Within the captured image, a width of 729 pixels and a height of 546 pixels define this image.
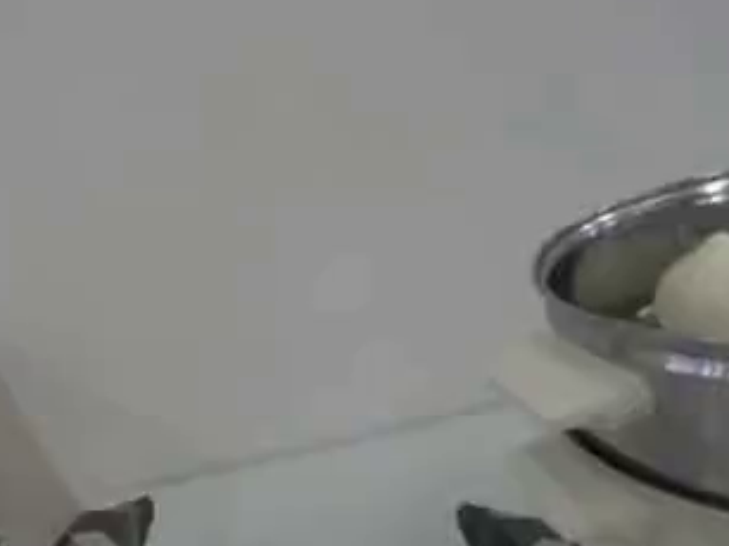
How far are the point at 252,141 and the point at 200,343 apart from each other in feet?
0.63

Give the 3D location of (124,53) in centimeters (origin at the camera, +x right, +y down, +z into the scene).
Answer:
(-20.7, -18.7, 66.5)

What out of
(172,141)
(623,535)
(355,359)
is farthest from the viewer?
(355,359)

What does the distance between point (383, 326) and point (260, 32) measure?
0.925 feet

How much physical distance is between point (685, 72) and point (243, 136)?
1.244 feet

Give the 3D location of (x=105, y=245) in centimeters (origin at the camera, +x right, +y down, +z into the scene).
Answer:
(-23.7, -2.5, 69.7)

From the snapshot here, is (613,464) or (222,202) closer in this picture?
(613,464)

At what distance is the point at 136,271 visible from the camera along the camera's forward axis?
2.311ft

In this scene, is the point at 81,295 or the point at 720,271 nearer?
the point at 720,271

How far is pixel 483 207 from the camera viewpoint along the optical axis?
723mm

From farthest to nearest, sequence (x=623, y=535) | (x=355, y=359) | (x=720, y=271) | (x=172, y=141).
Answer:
1. (x=355, y=359)
2. (x=172, y=141)
3. (x=720, y=271)
4. (x=623, y=535)

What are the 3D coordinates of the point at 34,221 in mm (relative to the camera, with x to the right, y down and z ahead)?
(-300, -47, 687)

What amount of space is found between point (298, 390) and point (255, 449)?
73 millimetres

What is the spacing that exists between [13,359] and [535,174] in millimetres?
510

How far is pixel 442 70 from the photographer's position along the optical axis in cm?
69.3

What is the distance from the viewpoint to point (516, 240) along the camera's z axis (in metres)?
0.73

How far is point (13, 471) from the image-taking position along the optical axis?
72.8 centimetres

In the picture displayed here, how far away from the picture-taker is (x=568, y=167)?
72.2 centimetres

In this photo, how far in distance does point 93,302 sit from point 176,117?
0.610 feet

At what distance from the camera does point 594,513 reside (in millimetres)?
360

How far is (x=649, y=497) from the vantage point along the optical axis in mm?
351

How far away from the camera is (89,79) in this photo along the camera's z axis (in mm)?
666

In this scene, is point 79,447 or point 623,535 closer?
point 623,535
